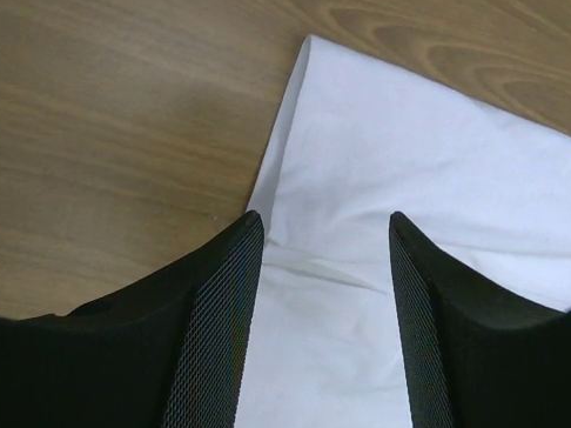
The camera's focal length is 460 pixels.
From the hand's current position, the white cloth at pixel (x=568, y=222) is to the right.
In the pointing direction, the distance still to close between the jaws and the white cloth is 8.6cm.
